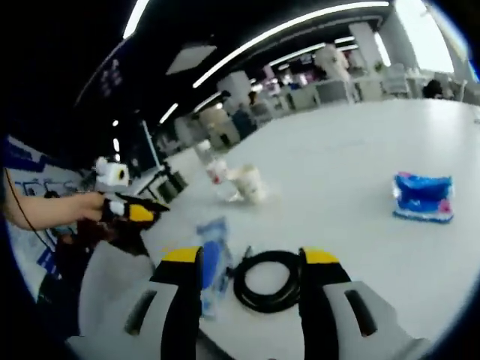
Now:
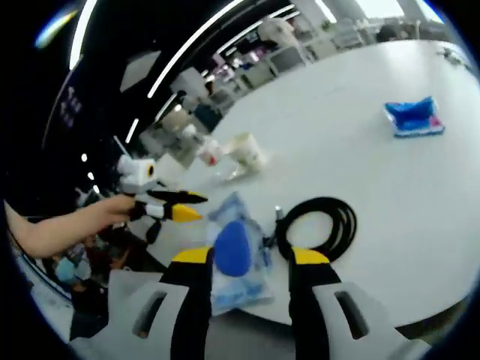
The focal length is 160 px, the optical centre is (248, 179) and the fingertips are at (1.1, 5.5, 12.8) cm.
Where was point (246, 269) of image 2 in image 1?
[204, 286]
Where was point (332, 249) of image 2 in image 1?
[279, 301]
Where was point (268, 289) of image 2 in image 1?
[214, 309]
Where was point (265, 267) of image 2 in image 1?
[218, 291]
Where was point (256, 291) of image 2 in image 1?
[205, 306]
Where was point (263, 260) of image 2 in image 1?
[220, 285]
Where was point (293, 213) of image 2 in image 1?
[261, 256]
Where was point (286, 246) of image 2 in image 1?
[241, 283]
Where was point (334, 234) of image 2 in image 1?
[283, 290]
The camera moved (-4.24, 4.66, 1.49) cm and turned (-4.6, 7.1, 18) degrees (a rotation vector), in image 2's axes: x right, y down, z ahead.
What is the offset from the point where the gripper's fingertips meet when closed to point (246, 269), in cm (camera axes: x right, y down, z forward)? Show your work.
In image 1: (204, 286)
Lens distortion: too large to triangulate
Depth by eye ≈ 20.9 cm
Right of the camera ≈ -0.3 cm
Down from the camera ≈ 13.3 cm
Offset = (right, down, depth) - fingertips = (-0.3, 13.3, 20.9) - (1.1, 5.5, 12.8) = (-1.4, 7.8, 8.1) cm
Is that point where the fingertips would close? no
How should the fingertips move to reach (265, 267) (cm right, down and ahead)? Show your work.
In image 1: (218, 291)
Lens distortion: large, but it mostly cancels out here
Corrected for the turn = (218, 291) rotated by (4.6, -7.1, -18) degrees = (233, 281)
Shift in x = 233 - 265 = -32 px
Pixels from centre = 233 - 248 = -15 px
Depth = (focal length · move right - pixels from centre · move ahead) / shift = (160 · (-4.24) - (-15) · 1.49) / (-32) = (-678.4 - (-22.35)) / (-32) = -656.05 / (-32) = 20.5 cm
Right of the camera ≈ 2.4 cm
Down from the camera ≈ 12.7 cm
Offset = (right, down, depth) - fingertips = (2.4, 12.7, 20.5) - (1.1, 5.5, 12.8) = (1.3, 7.2, 7.7) cm
Is that point where the fingertips would close? no
